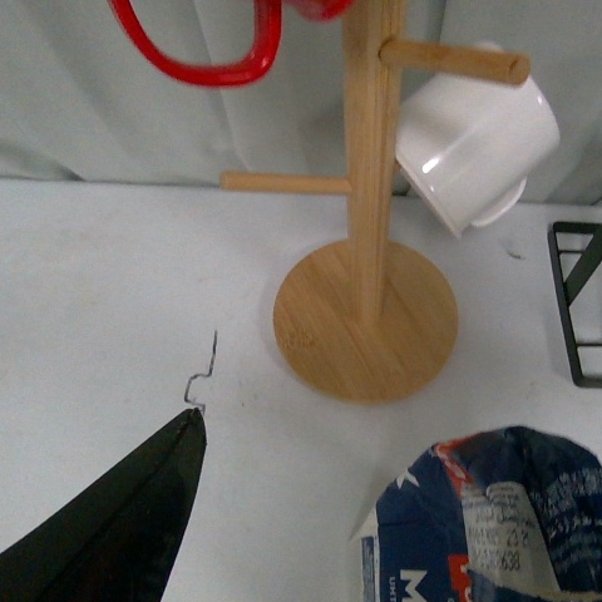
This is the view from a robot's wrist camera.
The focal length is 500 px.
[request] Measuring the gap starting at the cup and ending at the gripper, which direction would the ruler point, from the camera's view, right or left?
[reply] left
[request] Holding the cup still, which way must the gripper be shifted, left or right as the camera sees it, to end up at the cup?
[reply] right
